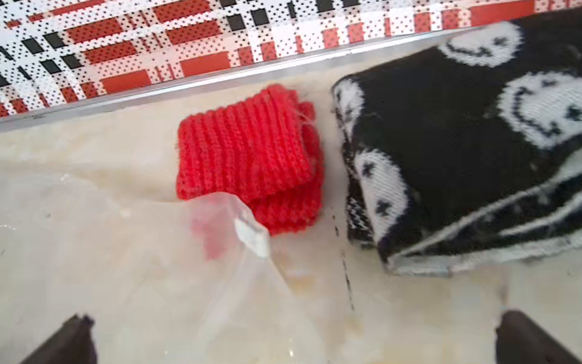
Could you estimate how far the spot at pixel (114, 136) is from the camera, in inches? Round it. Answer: It's 19 inches away.
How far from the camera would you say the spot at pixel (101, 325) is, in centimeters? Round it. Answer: 35 centimeters, roughly.
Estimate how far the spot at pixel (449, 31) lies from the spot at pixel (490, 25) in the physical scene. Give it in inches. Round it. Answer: Just about 5 inches.
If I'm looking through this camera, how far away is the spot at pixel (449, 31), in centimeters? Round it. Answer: Looks like 47 centimeters.
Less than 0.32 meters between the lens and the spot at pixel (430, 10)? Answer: no
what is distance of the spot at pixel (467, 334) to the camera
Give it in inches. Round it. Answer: 11 inches, roughly.
